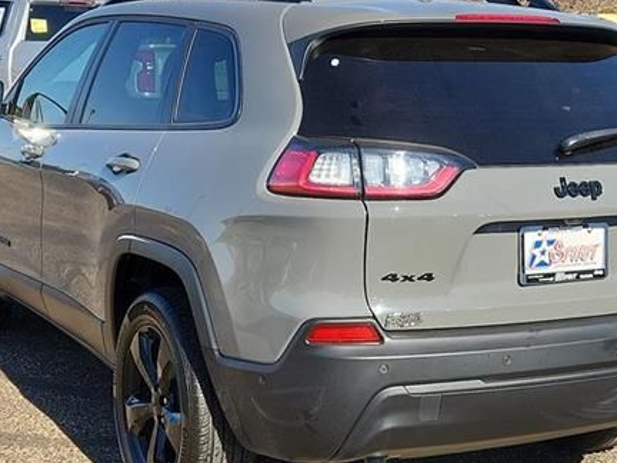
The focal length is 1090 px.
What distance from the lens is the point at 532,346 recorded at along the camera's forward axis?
3.07 metres

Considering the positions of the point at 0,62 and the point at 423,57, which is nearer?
the point at 423,57

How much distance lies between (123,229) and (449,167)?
126 centimetres

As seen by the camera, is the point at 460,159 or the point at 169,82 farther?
the point at 169,82

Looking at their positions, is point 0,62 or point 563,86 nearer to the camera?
point 563,86

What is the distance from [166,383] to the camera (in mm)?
3610

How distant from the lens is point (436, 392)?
298 centimetres

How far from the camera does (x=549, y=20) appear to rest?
3477 millimetres

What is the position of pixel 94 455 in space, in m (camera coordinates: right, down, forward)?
(-0.81, 0.85, 4.16)

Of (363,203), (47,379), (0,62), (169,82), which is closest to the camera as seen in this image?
(363,203)

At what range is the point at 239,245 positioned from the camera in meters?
3.10

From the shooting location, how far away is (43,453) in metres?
4.15

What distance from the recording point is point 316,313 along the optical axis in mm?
2946

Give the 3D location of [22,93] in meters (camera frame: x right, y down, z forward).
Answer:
(-1.36, -0.65, 5.22)

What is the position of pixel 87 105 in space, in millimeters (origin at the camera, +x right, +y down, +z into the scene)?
(-871, -499, 4335)

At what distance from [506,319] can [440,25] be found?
910mm

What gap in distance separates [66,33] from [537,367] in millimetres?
2805

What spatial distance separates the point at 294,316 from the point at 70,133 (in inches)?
69.4

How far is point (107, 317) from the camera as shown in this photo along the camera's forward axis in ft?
13.1

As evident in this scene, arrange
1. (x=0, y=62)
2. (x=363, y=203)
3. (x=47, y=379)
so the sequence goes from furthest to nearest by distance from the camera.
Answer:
(x=0, y=62) → (x=47, y=379) → (x=363, y=203)

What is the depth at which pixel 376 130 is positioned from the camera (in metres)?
3.04

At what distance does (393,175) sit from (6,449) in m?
2.09

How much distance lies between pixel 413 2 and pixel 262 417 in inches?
57.7
